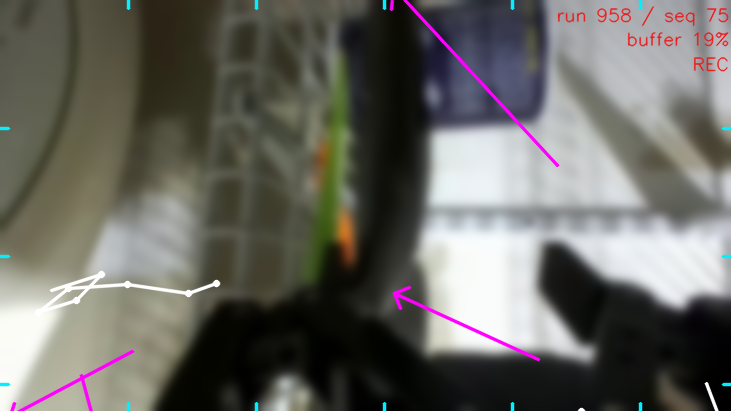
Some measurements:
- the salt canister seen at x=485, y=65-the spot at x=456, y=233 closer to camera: The salt canister seen at x=485, y=65.
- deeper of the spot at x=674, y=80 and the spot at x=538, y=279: The spot at x=674, y=80.
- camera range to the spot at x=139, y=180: 23 in.
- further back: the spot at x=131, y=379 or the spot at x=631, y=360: The spot at x=131, y=379.
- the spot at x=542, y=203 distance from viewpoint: 19 in.
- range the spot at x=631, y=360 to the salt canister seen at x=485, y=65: 8 in.
